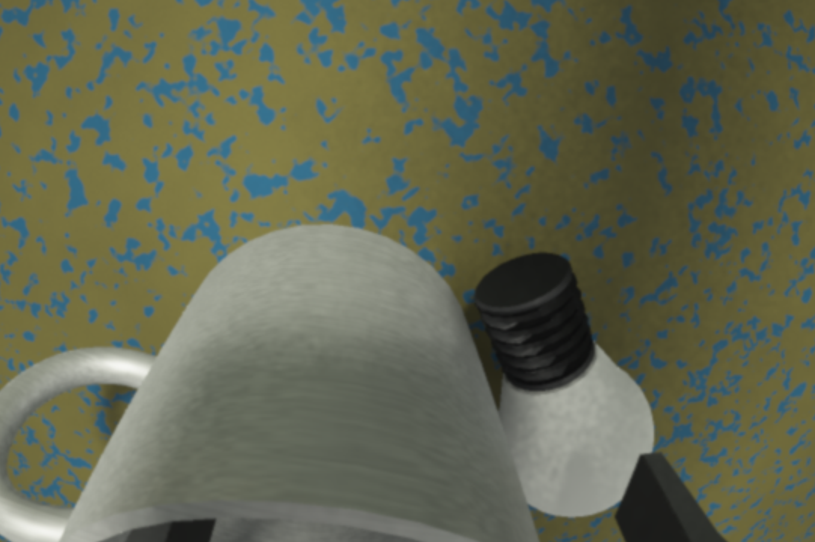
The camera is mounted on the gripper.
Is the target, the bulb at (x=561, y=389), left or right of where the fingers are?
Right.
Which way should you move, and how far in each direction, so you point directly at the mug at (x=311, y=431) (inches)?
Left by 0.7 inches, up by 0.8 inches.
wrist camera vertical offset from the gripper's centerline to point (x=186, y=375)
Measure in inches.
Up by 0.7 inches.
How far do the fingertips need to slide left or right to match up with point (x=636, y=327) (inches)?
Right by 3.0 inches.
What is the lateral distance, with direction, from the gripper tips to point (x=186, y=375) (inches)?
Left by 1.6 inches.
Distance the end effector must still advance to draw level with the bulb at (x=561, y=389) (inches)?
1.6 inches.
